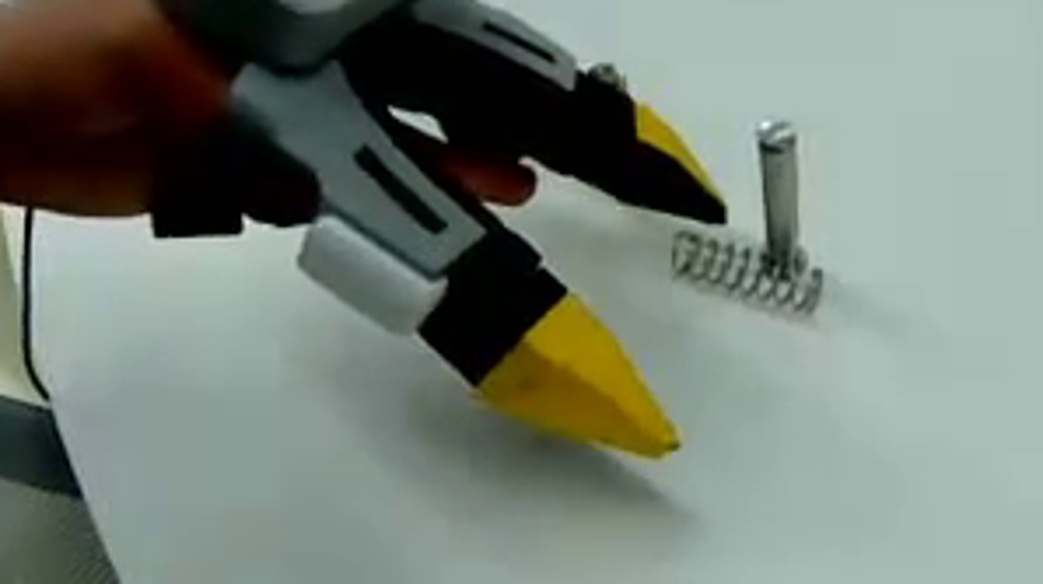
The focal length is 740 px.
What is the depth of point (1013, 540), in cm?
16.7
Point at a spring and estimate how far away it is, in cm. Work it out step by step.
Location: (736, 267)
Endpoints: (674, 246), (820, 297)
Apparent size = √((820 - 674)² + (297 - 246)²) = 155 px
True size ≈ 5.5 cm
Distance from the camera = focal length · true size / apparent size = 740 · 5.5 / 155 = 26.3 cm
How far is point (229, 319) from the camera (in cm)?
30.0
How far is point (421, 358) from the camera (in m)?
0.259
